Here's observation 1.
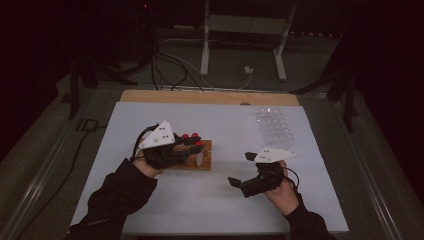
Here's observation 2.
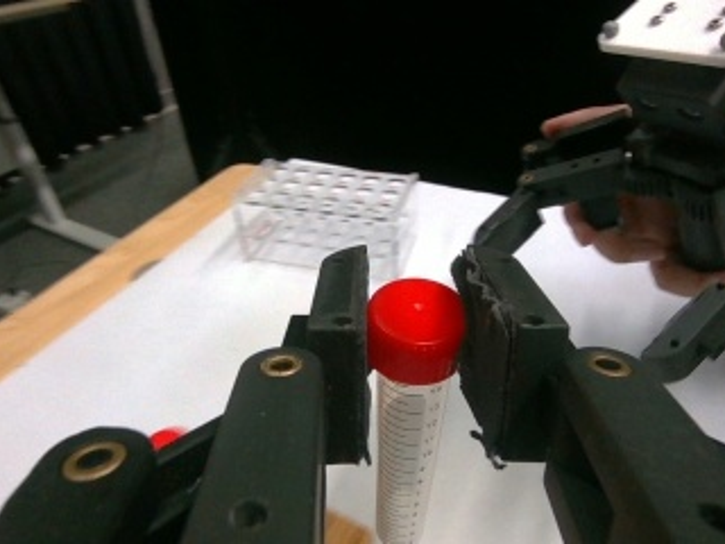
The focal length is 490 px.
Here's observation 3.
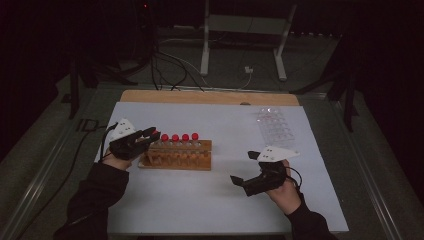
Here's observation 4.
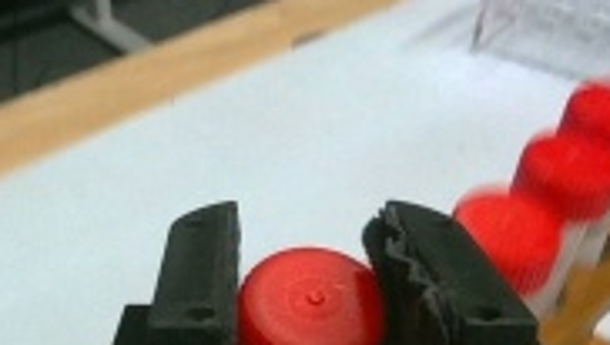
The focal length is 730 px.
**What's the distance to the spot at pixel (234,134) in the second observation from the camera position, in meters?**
1.427m.

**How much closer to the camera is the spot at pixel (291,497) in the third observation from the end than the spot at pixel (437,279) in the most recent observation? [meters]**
0.033m.

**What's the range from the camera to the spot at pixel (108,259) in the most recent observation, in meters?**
0.318m.

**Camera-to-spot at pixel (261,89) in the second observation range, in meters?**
1.282m.

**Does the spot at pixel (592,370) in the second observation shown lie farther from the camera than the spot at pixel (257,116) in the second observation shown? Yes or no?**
No.

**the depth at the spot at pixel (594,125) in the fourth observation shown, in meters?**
0.178m.

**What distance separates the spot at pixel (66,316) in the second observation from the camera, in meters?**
0.465m.

